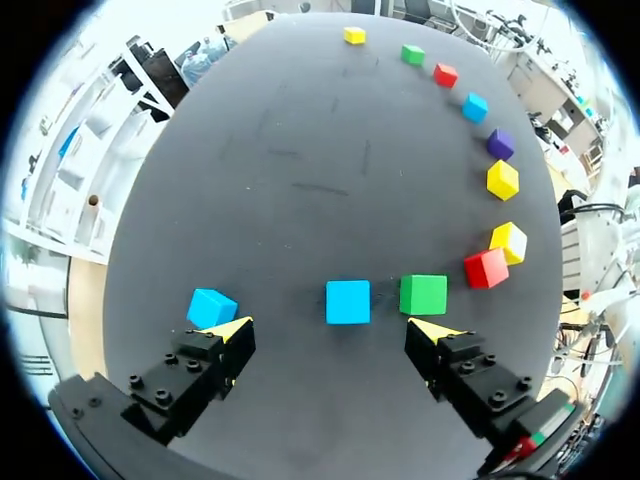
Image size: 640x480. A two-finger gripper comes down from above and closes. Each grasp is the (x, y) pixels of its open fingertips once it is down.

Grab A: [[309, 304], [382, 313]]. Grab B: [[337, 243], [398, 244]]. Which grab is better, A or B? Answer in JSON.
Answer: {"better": "A", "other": "misses"}

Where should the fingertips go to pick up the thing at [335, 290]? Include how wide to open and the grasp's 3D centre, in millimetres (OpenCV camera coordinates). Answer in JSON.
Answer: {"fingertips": [[314, 300], [379, 299]], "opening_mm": 52, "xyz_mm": [14, 45, 164]}

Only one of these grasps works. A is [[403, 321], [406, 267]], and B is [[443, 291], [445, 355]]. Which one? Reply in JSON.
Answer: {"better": "A", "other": "finger_hits_object"}

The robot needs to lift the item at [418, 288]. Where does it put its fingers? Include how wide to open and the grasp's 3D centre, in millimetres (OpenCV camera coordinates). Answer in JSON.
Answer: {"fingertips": [[380, 285], [452, 300]], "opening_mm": 70, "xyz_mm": [75, 42, 162]}

